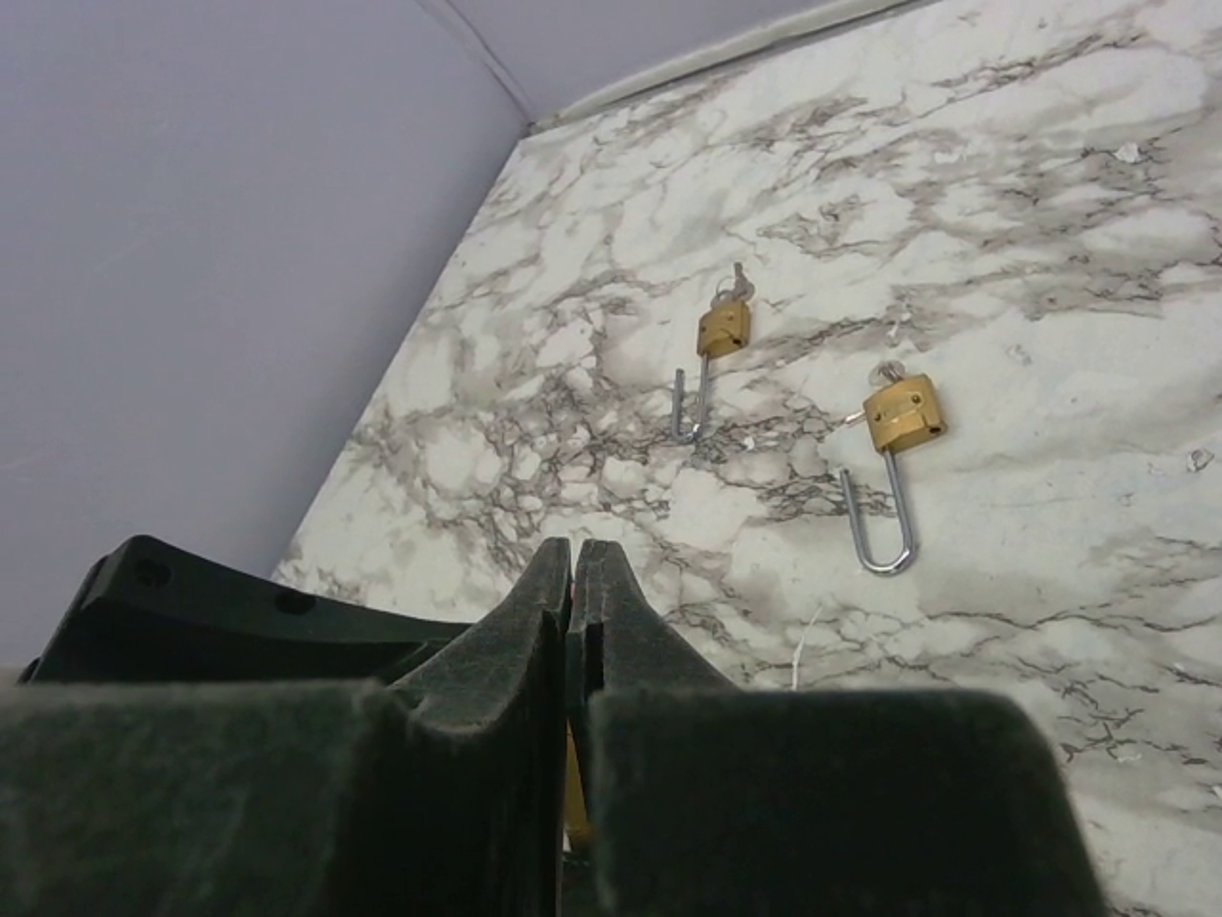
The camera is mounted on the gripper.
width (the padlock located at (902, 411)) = 28 mm.
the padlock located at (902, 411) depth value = 316 mm.
